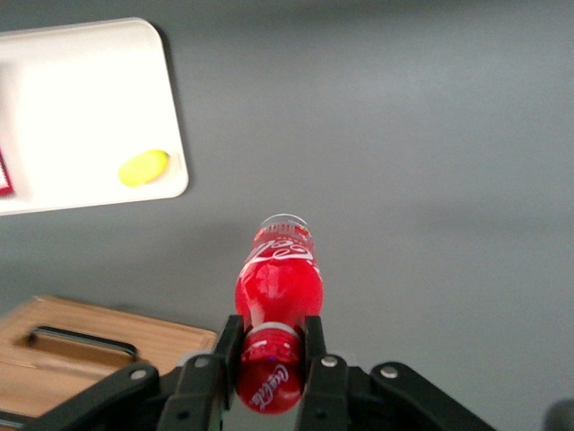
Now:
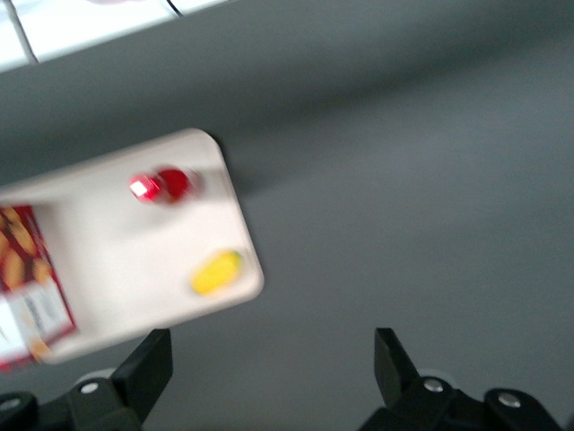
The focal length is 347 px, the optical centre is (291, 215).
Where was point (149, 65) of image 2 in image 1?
out of view
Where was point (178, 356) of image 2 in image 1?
[103, 236]
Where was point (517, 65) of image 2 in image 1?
[495, 16]
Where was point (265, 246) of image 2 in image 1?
[195, 152]
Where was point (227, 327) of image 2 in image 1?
[150, 220]
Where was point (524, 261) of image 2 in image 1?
[445, 223]
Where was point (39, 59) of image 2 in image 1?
out of view
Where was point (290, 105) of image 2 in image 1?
[241, 10]
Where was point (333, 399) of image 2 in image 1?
hidden
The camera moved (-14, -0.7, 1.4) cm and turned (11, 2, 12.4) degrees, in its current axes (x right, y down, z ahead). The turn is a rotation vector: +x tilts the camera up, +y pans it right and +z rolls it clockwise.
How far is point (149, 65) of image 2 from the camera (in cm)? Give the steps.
In image 1: out of view, so can't triangulate
Depth ≈ 50.6 cm
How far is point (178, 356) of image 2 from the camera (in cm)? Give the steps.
In image 1: (103, 236)
Lens distortion: small
Corrected for the turn = (103, 236) rotated by (-11, -2, -12.4) degrees = (96, 350)
Shift in x = 96 - 178 = -82 px
Pixels from centre = 96 - 291 = -195 px
Depth = (focal length × move right - pixels from centre × move ahead) / shift = (347 × (-14) - (-195) × 1.4) / (-82) = (-4858 - (-273)) / (-82) = -4585 / (-82) = 55.9 cm
